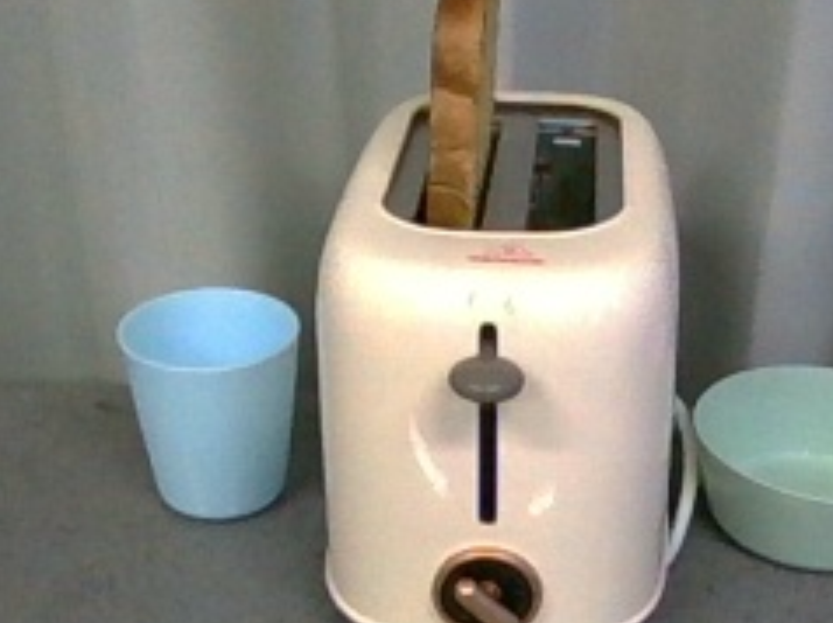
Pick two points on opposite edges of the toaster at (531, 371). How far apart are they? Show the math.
Physical span: about 12.5 cm
Edges: (318, 380), (675, 365)
Span in the image = sqrt((675 - 318)^2 + (380 - 365)^2) = 357 px
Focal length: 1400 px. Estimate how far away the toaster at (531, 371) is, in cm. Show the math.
Depth = focal length * physical span / span in the image = 1400 * 12.5 / 357 = 49.0 cm
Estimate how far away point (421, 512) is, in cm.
49.7
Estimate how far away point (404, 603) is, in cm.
52.0
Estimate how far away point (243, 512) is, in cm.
62.9
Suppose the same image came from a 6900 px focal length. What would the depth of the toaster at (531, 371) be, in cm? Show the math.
Depth = focal length * physical span / span in the image = 6900 * 12.5 / 357 = 241.6 cm
